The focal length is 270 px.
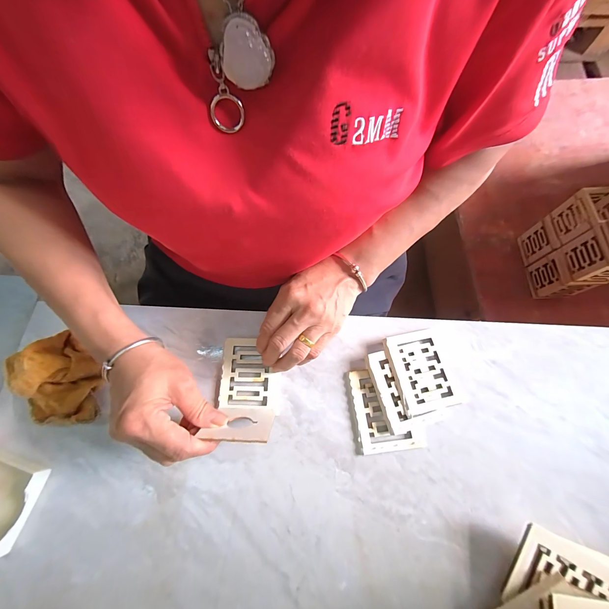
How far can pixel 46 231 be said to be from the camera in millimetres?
236

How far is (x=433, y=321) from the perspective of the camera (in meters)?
0.310

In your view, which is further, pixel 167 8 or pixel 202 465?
pixel 202 465

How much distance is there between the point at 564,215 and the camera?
486 millimetres

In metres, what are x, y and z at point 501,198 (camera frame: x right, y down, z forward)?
(0.475, -0.255, 0.657)

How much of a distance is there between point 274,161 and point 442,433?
0.958 feet

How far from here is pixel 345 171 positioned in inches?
7.27

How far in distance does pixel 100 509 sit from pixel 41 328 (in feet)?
0.725

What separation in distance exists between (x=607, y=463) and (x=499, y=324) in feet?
0.504

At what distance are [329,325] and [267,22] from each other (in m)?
0.214

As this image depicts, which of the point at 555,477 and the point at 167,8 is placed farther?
the point at 555,477

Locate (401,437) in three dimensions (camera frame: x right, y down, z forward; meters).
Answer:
(0.098, 0.134, 0.275)

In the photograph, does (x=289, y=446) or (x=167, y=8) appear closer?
(x=167, y=8)

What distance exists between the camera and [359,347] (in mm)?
309

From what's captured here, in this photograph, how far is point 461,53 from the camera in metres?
0.160

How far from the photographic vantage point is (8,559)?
0.256 m

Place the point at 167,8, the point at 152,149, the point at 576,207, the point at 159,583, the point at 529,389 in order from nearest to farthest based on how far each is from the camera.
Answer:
the point at 167,8 < the point at 152,149 < the point at 159,583 < the point at 529,389 < the point at 576,207

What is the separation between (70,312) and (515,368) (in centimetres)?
43.8

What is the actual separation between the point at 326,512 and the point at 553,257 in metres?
0.586

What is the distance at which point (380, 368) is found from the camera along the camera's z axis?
290 millimetres

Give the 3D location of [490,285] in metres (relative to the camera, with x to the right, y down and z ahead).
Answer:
(0.394, -0.041, 0.578)

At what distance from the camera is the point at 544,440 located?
273 mm

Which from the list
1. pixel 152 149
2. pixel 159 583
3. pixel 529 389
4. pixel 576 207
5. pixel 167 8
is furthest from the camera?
pixel 576 207
